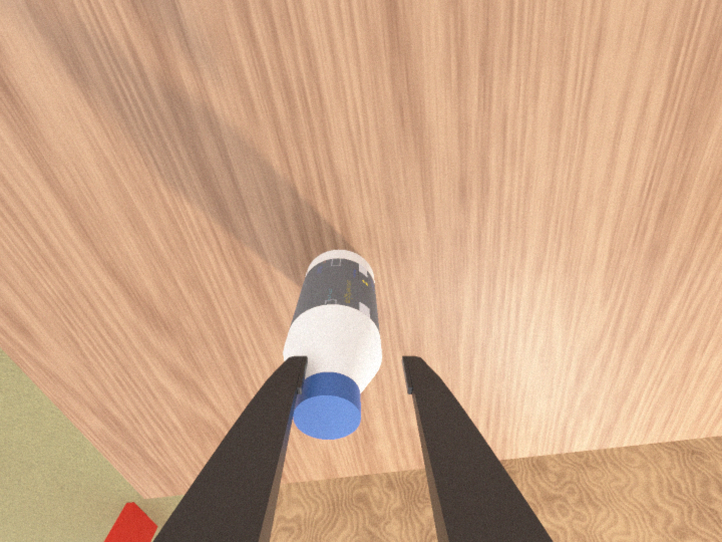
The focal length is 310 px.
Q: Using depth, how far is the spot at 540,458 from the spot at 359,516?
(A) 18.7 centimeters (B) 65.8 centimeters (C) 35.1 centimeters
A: C
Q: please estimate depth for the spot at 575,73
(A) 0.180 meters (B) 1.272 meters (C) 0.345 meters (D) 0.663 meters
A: A
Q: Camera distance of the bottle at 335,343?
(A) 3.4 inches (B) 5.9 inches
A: B
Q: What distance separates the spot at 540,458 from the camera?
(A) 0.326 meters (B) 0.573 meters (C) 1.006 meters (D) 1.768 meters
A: B
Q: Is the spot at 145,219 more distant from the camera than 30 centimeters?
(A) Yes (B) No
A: B
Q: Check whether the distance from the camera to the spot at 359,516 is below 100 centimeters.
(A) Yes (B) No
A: A
